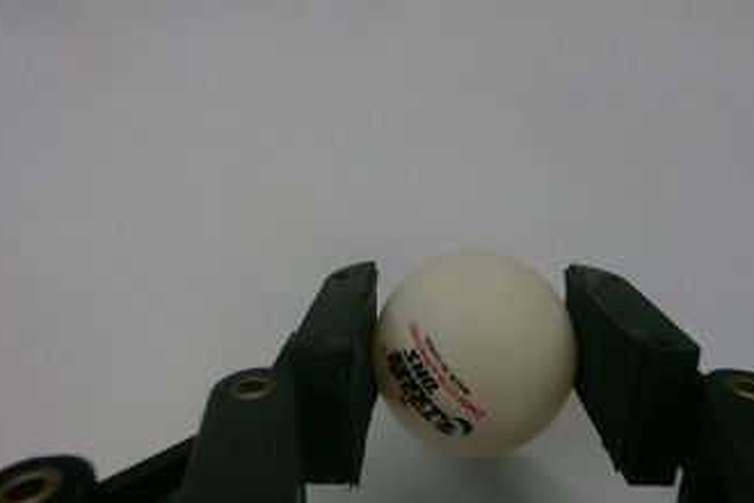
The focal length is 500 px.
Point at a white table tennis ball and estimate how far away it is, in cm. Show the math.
Position in the image: (474, 332)
Edge pixels: (474, 252), (474, 456)
Apparent size = 456 − 252 = 204 px
Physical size ≈ 3.5 cm
Depth = focal length × physical size ÷ apparent size = 500 × 3.5 ÷ 204 = 8.6 cm
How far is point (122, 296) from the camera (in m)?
0.154
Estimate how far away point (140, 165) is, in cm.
18.5
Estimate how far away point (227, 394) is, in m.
0.066
